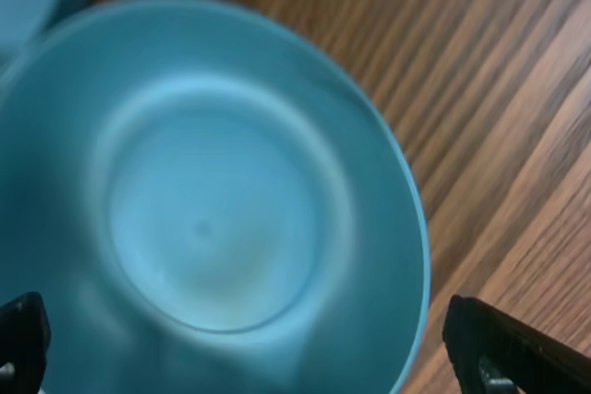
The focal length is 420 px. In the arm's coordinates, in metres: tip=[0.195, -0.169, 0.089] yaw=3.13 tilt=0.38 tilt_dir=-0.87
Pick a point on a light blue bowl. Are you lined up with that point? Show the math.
Light blue bowl: pixel (197, 201)
Spot straight below the gripper: (313, 209)
Gap right in the picture ≈ -0.058 m
Gap up in the picture ≈ -0.002 m
Picture right, in the arm's axes = (cos(yaw), sin(yaw)) = (cos(3.13), sin(3.13)) = (-1.000, 0.012)
Picture up, in the arm's axes = (-sin(yaw), cos(yaw)) = (-0.012, -1.000)
Move = gap right * picture right + gap up * picture up = -0.058 * (-1.000, 0.012) + (-0.002) * (-0.012, -1.000) = (0.058, 0.001) m
New position = tip + move = (0.195, -0.169) + (0.058, 0.001) = (0.253, -0.168) m
Length of the move = sqrt(0.058^2 + 0.001^2) = 0.058 m
Lined up (within 0.02 m)? 0.058 >= 0.02, so no
